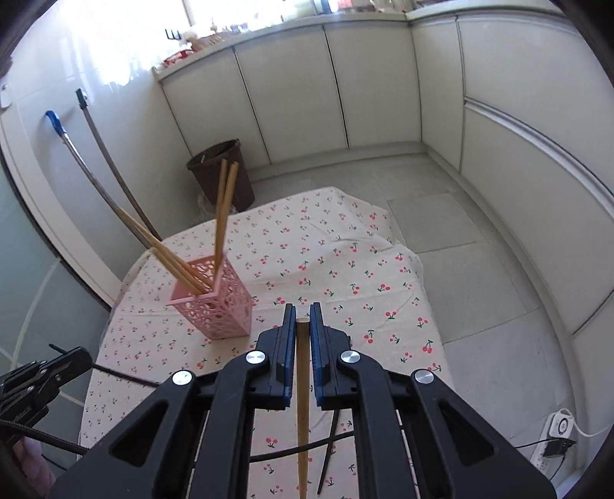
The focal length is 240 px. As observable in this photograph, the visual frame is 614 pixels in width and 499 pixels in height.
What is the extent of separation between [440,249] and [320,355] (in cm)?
71.2

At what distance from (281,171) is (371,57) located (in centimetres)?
75.1

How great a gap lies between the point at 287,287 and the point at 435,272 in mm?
472

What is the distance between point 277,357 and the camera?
78 mm

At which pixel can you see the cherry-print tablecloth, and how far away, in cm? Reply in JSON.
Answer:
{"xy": [345, 250], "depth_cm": 37.3}

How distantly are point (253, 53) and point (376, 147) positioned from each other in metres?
0.76

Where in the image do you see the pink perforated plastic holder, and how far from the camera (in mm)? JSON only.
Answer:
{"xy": [215, 307], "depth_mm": 264}

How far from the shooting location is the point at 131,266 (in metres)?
0.64

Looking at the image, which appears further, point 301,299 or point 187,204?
point 187,204

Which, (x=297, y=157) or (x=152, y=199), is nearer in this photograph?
(x=152, y=199)

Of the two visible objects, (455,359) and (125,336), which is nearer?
(125,336)

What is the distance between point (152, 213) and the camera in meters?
0.79

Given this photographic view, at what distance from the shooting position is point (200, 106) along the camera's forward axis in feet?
2.94

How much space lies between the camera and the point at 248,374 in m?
0.07

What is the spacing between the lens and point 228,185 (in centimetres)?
25.8

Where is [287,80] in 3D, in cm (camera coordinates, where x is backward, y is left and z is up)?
(-83.9, 6.6, 76.2)

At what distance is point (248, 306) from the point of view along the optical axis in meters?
0.33

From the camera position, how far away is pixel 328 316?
30.6 centimetres

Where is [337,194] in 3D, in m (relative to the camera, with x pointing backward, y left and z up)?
(-0.488, -0.075, 0.126)
